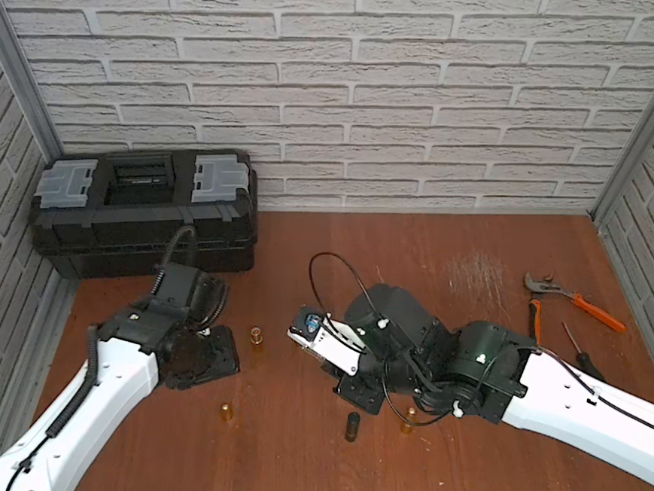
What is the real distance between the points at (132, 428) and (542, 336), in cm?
75.3
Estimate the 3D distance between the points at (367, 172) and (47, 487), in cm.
92.3
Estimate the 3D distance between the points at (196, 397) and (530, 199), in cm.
85.9
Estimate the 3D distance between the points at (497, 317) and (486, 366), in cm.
60.7
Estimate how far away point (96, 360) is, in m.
0.53
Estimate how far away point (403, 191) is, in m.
1.24
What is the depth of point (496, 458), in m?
0.89
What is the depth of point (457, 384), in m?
0.49
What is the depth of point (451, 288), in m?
1.10
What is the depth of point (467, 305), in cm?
108.1
